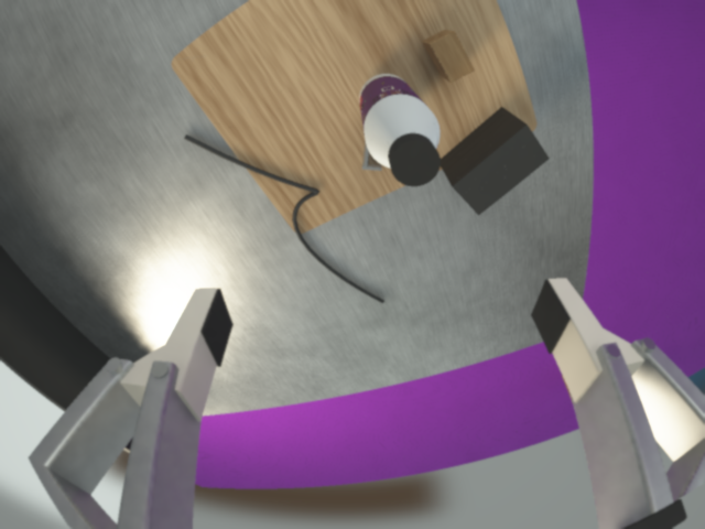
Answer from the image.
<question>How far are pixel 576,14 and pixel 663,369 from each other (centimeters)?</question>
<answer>37.7 cm.</answer>
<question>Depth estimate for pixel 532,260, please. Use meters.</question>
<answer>0.465 m.</answer>
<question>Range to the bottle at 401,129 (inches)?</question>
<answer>8.0 in.</answer>
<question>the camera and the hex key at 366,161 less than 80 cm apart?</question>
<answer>Yes.</answer>
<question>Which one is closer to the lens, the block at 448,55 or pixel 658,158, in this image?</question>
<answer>The block at 448,55.</answer>
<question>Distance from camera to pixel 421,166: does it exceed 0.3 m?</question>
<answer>No.</answer>
